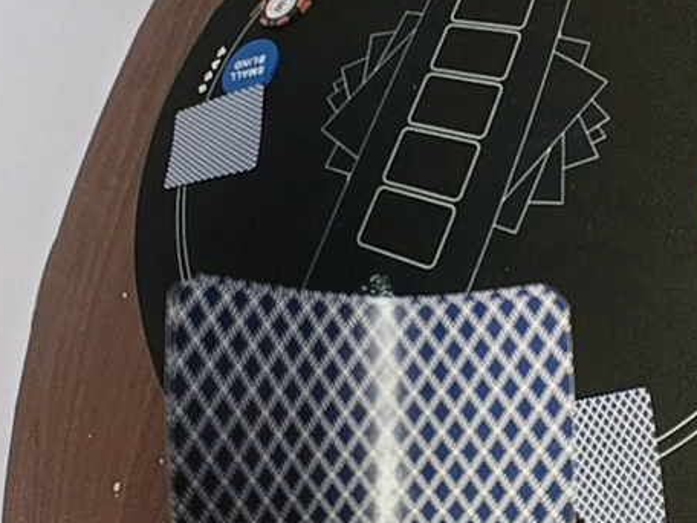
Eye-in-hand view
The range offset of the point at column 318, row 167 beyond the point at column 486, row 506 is 22.9 centimeters.
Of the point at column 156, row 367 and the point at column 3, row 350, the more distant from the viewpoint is the point at column 3, row 350.
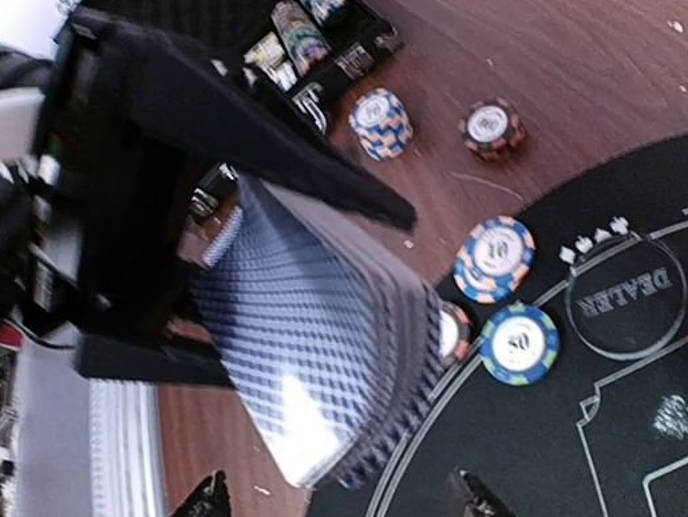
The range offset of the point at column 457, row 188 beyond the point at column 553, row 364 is 8.2 centimeters.
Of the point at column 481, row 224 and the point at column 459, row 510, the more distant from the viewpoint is the point at column 481, row 224.
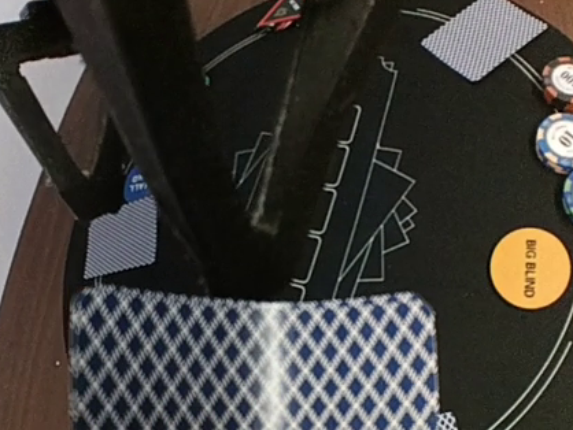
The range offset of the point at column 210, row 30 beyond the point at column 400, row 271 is 18.6 centimeters.
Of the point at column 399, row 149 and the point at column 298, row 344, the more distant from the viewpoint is the point at column 399, row 149.
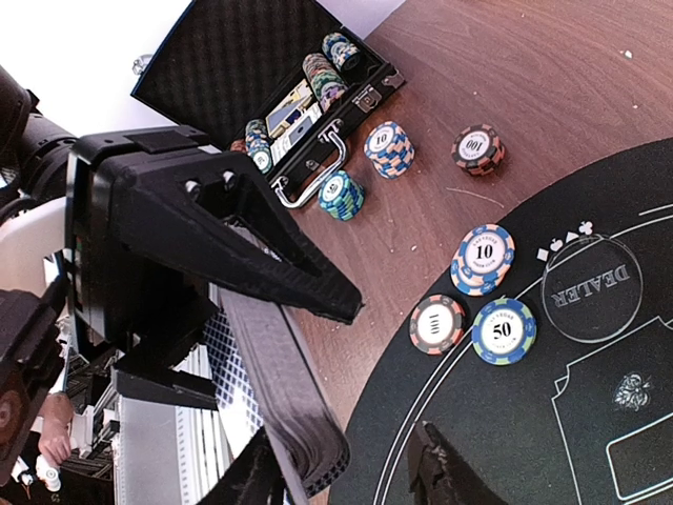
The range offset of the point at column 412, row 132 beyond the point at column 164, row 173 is 23.1 centimeters.
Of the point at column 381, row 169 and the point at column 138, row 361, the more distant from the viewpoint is the point at column 381, row 169.
